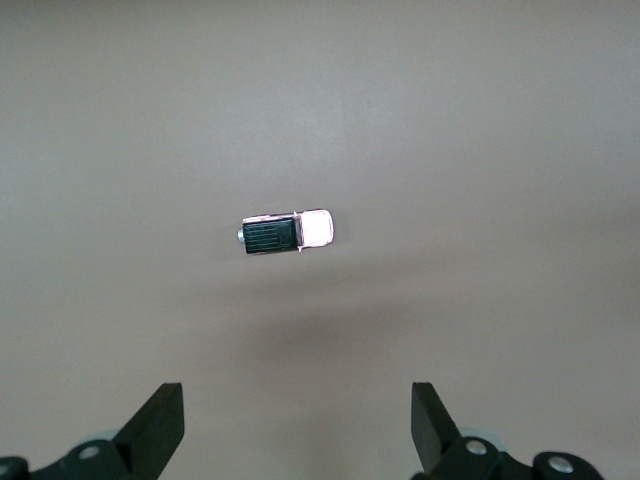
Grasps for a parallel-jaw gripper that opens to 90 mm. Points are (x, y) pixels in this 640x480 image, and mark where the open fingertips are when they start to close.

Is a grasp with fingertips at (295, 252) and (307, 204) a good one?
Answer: Yes

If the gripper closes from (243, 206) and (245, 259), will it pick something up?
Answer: No

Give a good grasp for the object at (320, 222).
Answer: [[287, 206], [293, 255]]

